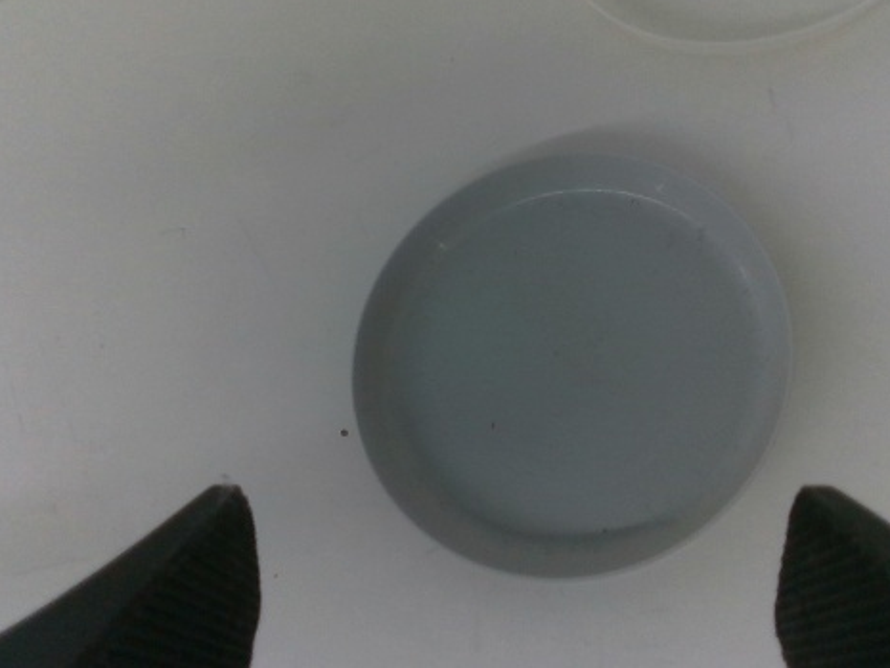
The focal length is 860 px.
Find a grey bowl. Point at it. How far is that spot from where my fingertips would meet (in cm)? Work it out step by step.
Where the fingertips would meet: pixel (519, 553), depth ≈ 11.9 cm
Grey bowl: pixel (571, 378), depth ≈ 37.7 cm
Forward = object depth - fingertip depth = 37.7 - 11.9 = 25.8 cm
Right of the fingertips ≈ 3.7 cm
Down from the fingertips ≈ -0.7 cm
Total distance = √(forward² + right² + down²) = √(25.8² + 3.7² + (-0.7)²) = 26.1 cm
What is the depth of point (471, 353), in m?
0.393
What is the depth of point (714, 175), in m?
0.389
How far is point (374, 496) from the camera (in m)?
0.387
